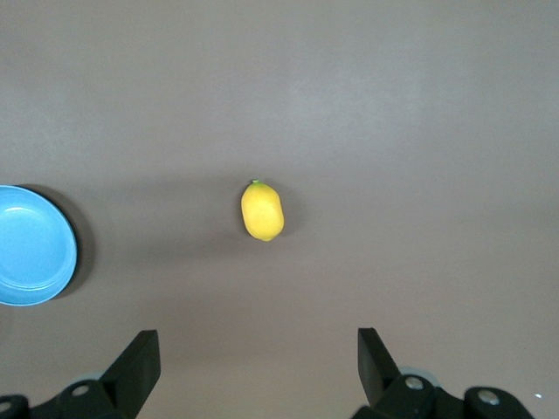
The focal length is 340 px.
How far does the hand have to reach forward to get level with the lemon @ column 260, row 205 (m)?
0.335
